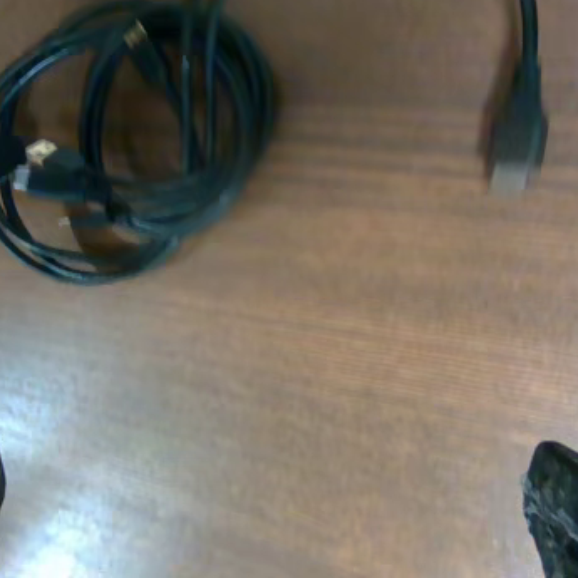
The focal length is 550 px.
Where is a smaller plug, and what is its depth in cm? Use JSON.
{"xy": [516, 143], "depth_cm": 22.4}
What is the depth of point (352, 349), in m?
0.250
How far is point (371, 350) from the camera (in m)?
0.247
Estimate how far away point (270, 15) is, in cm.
26.7
